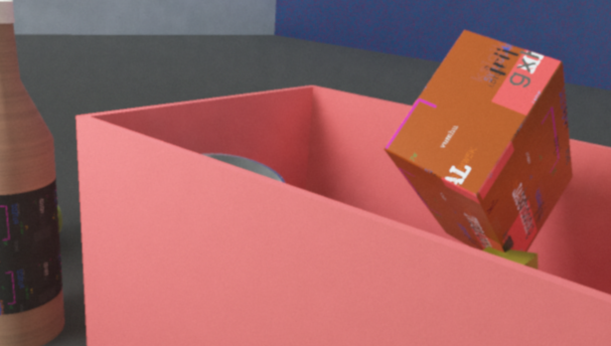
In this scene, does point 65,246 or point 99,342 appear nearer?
point 99,342

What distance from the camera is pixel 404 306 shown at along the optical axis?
0.925 feet

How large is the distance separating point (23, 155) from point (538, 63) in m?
0.397

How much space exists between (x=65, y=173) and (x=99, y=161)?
57.5 cm

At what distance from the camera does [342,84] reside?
6.872 feet

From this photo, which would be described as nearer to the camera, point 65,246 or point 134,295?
point 134,295

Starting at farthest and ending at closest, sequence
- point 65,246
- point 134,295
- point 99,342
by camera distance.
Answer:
point 65,246
point 99,342
point 134,295

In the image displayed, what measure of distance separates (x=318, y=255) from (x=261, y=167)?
198mm

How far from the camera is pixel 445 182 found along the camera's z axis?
0.308 m

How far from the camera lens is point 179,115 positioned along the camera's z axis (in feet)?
1.685

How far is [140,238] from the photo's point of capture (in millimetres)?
421

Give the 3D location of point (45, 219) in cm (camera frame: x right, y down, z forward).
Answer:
(-22.5, 4.0, 49.4)

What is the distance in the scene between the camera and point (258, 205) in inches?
13.15

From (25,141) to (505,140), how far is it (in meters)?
0.376

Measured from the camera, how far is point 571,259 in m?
0.509

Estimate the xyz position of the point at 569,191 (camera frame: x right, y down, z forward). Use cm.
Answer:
(24.4, 1.7, 49.7)

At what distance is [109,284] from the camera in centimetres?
46.3
